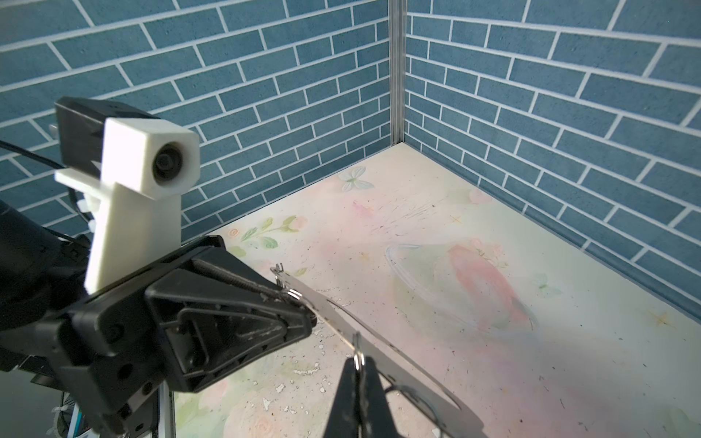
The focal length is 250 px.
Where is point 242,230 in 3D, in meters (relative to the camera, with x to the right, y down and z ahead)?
(-0.277, 0.003, 0.600)

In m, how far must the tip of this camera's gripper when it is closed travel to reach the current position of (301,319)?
0.045

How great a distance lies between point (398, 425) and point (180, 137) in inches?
14.74

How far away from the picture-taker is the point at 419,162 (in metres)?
0.705

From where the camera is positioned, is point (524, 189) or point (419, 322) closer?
point (419, 322)

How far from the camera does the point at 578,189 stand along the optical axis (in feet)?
1.471

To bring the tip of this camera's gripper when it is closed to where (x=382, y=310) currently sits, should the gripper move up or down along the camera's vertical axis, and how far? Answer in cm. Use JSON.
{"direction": "down", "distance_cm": 8.1}

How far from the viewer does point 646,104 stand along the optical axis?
335 millimetres

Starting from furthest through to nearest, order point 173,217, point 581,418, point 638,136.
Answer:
point 638,136
point 581,418
point 173,217

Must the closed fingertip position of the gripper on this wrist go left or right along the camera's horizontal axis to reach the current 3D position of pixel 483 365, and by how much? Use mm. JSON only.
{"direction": "right", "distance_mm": 185}

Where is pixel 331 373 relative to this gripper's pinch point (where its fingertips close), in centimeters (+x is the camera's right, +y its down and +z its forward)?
(-3.6, 15.3, 27.7)

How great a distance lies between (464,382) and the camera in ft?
1.133

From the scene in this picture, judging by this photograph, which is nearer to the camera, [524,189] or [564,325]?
[564,325]

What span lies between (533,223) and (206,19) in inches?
28.56

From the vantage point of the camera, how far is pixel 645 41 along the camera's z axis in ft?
1.031

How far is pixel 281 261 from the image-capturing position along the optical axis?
20.55 inches

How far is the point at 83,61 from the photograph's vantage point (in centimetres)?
39.6

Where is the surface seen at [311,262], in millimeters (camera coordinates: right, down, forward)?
(-94, 65, 513)

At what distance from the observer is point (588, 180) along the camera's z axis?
429mm

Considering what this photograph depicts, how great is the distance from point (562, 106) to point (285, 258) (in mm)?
569

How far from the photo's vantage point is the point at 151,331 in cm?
12.1

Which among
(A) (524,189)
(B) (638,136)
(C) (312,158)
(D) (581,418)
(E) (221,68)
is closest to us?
(D) (581,418)

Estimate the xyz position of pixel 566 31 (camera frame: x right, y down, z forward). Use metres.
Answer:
(0.315, -0.279, 0.372)

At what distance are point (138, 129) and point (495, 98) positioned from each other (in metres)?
0.589

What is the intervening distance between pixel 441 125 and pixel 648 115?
0.382m

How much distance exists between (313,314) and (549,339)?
40.6 cm
